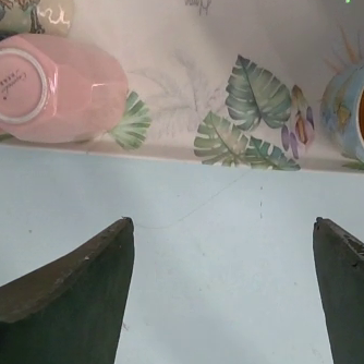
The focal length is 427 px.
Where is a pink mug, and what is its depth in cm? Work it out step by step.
Position in the image: (38, 93)
Endpoints: (50, 35), (50, 143)
Size in the image = 143 - 35 = 108 px
Actual size ≈ 7.4 cm
Depth = focal length × actual size / size in the image = 427 × 7.4 / 108 = 29.3 cm
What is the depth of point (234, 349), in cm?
41.4
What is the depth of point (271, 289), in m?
0.404
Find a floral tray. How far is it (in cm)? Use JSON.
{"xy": [237, 10], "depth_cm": 36.4}
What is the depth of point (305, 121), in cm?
37.6
